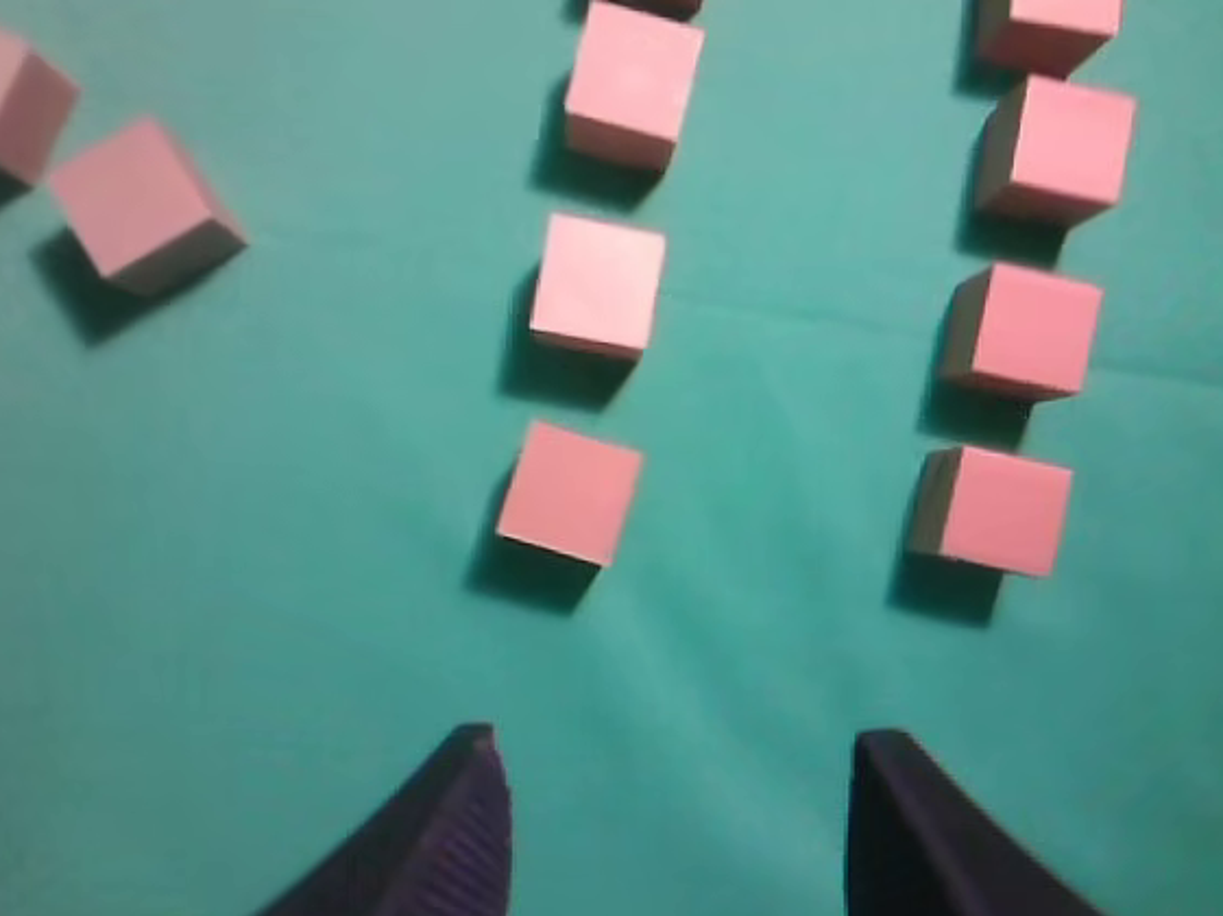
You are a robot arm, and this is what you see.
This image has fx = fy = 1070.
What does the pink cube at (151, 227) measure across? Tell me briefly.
The true width of the pink cube at (151, 227) is 3.2 cm.
